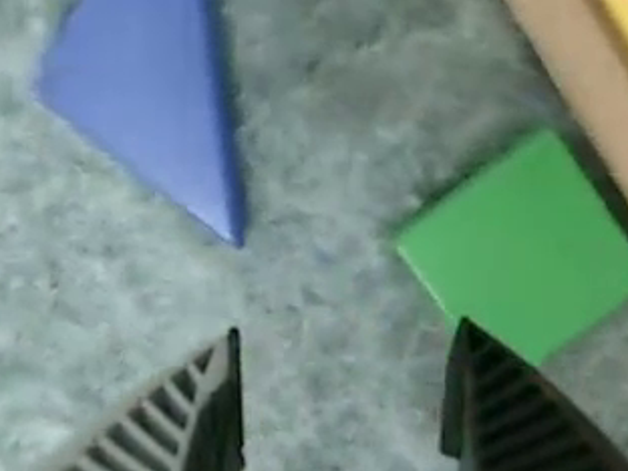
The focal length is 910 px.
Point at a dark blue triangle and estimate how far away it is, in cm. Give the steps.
Pixel: (149, 57)
Endpoints: (39, 73), (223, 51)
Span in pixels = sqrt((223 - 39)^2 + (73 - 51)^2) = 185 px
Actual span: about 3.2 cm
Distance from the camera = focal length * actual span / span in pixels = 910 * 3.2 / 185 = 15.7 cm
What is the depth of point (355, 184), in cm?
17.4
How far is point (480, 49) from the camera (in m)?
0.168
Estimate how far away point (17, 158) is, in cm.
17.2
